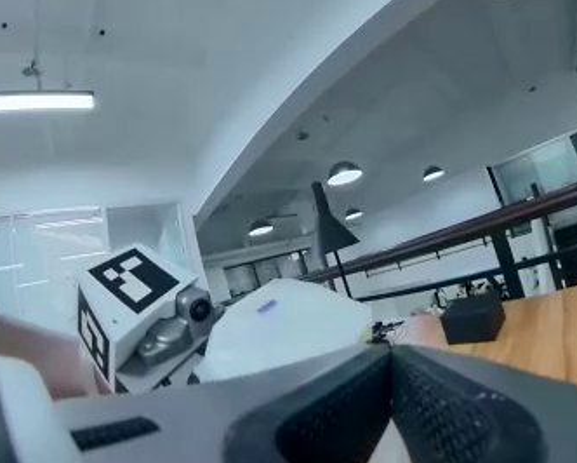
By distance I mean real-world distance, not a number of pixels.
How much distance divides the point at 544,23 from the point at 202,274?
608.7 cm

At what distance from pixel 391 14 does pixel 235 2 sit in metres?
2.004

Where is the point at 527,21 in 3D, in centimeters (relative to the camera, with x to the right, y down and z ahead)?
(309.5, -308.6, 200.2)

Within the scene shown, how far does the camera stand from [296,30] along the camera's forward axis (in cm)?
161.5

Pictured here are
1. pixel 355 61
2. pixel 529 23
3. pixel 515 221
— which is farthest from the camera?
pixel 529 23

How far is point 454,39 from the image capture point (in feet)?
8.452

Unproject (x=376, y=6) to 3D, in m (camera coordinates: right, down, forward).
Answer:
(0.354, -1.157, 1.032)

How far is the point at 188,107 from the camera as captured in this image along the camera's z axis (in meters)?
3.681

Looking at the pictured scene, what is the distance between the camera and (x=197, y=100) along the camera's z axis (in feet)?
11.346

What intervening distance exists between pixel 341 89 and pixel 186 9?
2288 mm

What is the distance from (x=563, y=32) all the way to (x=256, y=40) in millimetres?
4734

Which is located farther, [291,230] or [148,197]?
[291,230]

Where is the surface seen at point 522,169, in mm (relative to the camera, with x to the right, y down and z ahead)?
(5847, -1596, 4796)

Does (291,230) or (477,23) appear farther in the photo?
(291,230)

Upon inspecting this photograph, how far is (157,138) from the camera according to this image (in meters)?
3.662

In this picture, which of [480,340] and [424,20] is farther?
[424,20]

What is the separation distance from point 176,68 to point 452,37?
362.4 centimetres

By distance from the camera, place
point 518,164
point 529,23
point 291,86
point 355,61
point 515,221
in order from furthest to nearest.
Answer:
point 518,164
point 529,23
point 291,86
point 355,61
point 515,221

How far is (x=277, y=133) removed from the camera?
2.090 metres

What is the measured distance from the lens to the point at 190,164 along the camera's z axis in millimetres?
3839

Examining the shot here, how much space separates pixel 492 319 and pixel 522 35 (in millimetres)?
4704

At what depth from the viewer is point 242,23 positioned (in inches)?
89.39

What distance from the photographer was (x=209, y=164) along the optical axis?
3090mm
